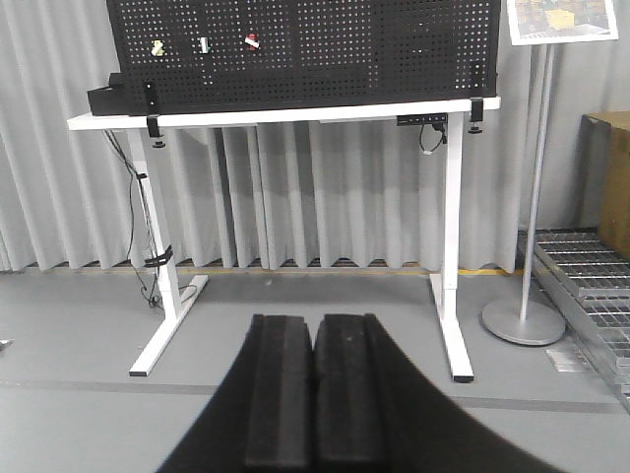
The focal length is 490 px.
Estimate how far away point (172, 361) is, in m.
1.69
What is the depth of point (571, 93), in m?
1.97
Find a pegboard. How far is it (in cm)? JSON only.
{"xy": [296, 59], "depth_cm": 126.9}
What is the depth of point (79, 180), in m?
2.23
